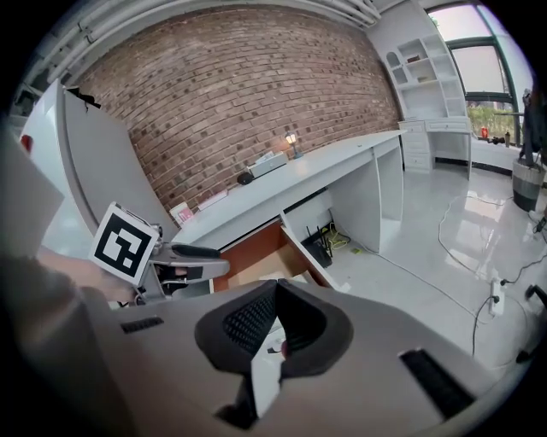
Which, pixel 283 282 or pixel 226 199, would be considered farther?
pixel 226 199

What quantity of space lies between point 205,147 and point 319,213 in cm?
91.9

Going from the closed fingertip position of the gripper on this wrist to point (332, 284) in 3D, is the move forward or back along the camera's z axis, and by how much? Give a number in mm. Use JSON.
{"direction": "forward", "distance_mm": 143}

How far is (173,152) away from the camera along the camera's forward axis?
0.621 m

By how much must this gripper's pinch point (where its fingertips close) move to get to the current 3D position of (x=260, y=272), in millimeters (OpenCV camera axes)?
(-53, 140, 331)

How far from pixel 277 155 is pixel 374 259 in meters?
0.928

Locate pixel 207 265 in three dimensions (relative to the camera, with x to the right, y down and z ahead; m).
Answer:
(-0.097, 0.065, 0.162)

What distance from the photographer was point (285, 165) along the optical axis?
2.382 ft

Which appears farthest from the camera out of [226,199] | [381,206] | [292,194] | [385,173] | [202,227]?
[381,206]

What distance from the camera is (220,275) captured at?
0.582 ft

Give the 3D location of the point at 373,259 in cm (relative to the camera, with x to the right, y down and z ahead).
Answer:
(66.5, 28.1, 75.3)

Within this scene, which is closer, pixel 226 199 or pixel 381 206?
pixel 226 199

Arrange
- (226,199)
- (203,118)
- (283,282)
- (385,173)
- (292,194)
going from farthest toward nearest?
(385,173) → (203,118) → (226,199) → (292,194) → (283,282)

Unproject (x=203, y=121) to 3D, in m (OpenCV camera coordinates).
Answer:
(-0.454, -0.600, 0.632)

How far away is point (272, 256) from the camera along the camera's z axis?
1.565 feet

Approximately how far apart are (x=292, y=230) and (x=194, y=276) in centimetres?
83.5

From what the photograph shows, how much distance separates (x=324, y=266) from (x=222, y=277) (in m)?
0.715

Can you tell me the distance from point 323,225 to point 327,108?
3.447 ft

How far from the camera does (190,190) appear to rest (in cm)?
72.5

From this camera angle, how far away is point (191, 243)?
0.269m

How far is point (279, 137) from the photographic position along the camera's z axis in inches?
32.90

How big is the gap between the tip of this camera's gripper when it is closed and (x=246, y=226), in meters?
0.272

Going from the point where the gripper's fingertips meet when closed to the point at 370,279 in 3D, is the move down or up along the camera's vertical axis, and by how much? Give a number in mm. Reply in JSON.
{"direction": "down", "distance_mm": 324}

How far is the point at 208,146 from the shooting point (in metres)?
0.692

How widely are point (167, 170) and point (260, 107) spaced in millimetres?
726

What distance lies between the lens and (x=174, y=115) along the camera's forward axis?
550 mm
